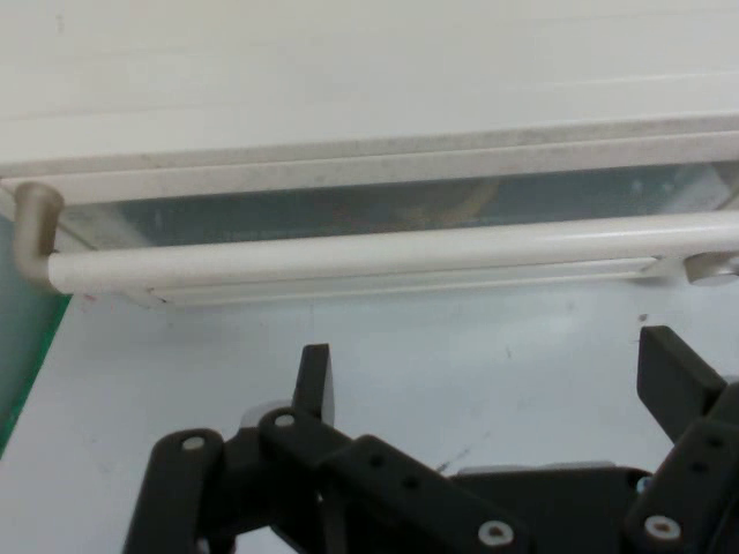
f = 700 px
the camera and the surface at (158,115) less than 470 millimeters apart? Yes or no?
Yes
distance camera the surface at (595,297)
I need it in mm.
595 millimeters
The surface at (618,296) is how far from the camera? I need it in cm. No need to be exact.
59 centimeters
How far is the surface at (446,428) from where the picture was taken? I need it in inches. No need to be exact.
22 inches
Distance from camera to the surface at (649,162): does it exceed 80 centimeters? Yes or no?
No
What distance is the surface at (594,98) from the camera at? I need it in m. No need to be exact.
0.30 meters
